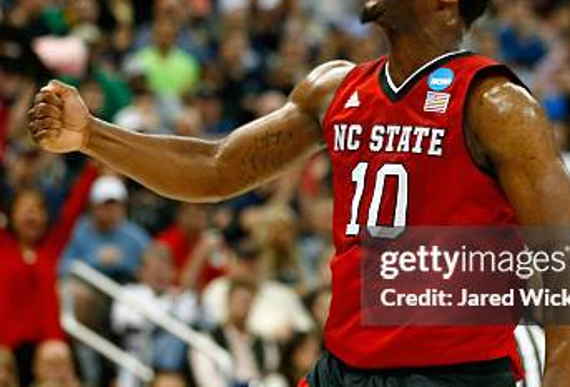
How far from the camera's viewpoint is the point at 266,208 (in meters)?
23.4

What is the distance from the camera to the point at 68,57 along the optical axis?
72.6 ft

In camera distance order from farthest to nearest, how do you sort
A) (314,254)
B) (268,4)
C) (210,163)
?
(268,4), (314,254), (210,163)

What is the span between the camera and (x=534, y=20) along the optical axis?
108ft

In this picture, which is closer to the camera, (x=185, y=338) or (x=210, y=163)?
(x=210, y=163)

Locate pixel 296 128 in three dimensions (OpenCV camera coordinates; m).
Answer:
(0.04, -0.21, 10.87)

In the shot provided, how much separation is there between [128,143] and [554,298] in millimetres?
1945

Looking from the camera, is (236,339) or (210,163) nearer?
(210,163)

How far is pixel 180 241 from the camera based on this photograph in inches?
883

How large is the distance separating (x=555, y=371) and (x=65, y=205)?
11257 mm

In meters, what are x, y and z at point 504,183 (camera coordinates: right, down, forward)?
(0.62, -0.03, 9.43)

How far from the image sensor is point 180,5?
2669cm

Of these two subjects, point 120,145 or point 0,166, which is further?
point 0,166

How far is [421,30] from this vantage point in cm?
1021

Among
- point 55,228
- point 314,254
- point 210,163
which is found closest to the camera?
point 210,163

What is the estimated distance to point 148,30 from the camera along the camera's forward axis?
1056 inches

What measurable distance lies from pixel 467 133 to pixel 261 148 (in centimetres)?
147

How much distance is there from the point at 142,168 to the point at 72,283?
10202 millimetres

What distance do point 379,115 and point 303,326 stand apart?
11.4 meters

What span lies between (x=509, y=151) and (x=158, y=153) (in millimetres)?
1786

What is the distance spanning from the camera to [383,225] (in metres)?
9.78

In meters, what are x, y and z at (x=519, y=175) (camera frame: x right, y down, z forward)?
(0.66, -0.05, 9.34)

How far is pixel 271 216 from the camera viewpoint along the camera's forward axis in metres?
22.4
